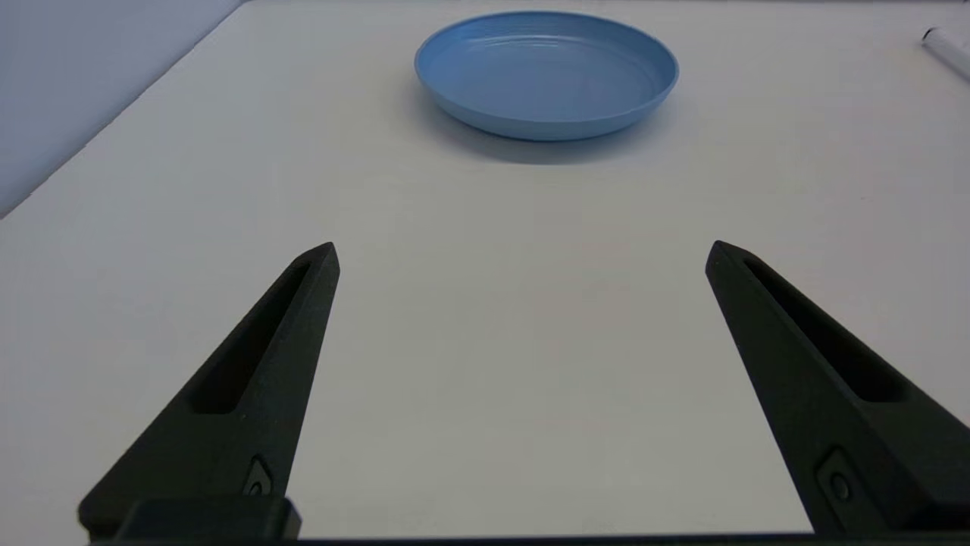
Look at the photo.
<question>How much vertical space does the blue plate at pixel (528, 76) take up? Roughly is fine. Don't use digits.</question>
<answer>Three centimetres.</answer>
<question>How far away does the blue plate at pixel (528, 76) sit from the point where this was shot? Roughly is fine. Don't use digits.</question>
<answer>Forty-one centimetres.</answer>
